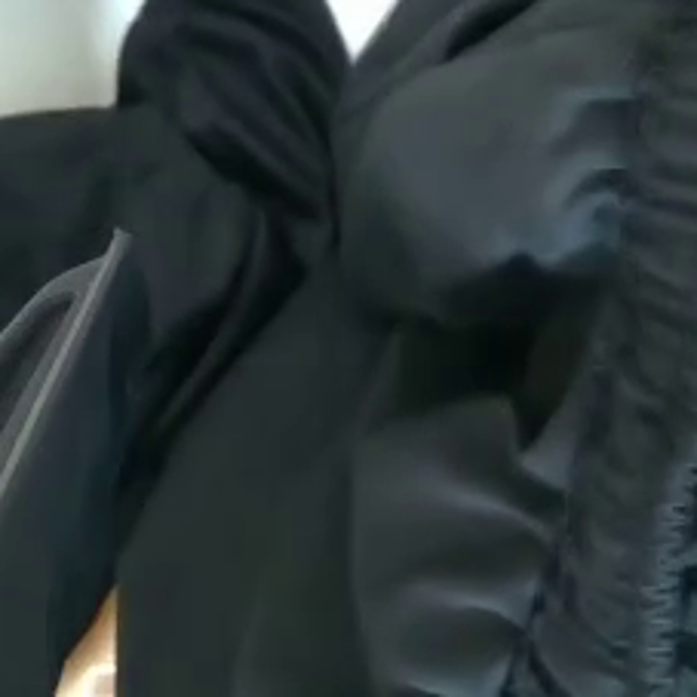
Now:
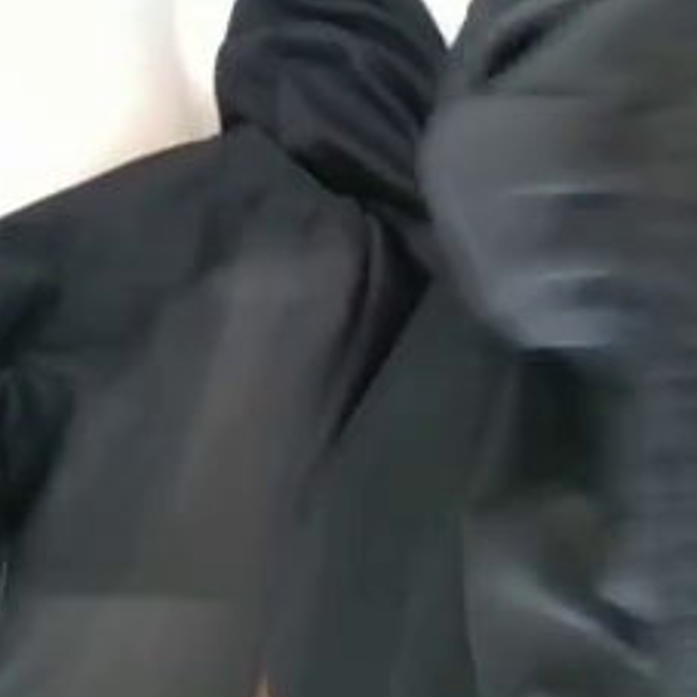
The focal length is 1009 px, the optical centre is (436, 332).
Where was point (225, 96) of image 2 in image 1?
[127, 72]
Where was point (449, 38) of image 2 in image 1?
[353, 59]
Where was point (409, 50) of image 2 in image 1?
[316, 59]
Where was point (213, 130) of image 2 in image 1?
[109, 101]
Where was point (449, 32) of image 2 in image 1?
[354, 54]
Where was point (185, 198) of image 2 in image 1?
[78, 156]
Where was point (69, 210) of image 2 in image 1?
out of view
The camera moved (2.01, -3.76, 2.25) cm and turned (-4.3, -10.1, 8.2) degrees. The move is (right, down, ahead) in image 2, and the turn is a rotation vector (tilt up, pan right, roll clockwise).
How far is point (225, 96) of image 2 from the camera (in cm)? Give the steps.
Same point in image 1: (127, 72)
Lens distortion: small
With the camera's turn undone = (127, 72) rotated by (4.3, 10.1, -8.2) degrees = (271, 36)
Disparity in y = 36 - 96 = -60 px
Pixels from centre = 36 - 332 = -296 px
Depth = (focal length × move down - pixels from centre × move ahead) / disparity = (1009 × (-3.76) - (-296) × 2.25) / (-60) = (-3793.84 - (-666)) / (-60) = -3127.84 / (-60) = 52.1 cm
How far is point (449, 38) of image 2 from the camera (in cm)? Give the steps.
Same point in image 1: (353, 59)
Lens distortion: small
With the camera's turn undone = (353, 59) rotated by (4.3, 10.1, -8.2) degrees = (486, -21)
Disparity in y = -21 - 38 = -59 px
Pixels from centre = -21 - 332 = -353 px
Depth = (focal length × move down - pixels from centre × move ahead) / disparity = (1009 × (-3.76) - (-353) × 2.25) / (-59) = (-3793.84 - (-794.25)) / (-59) = -2999.59 / (-59) = 50.8 cm
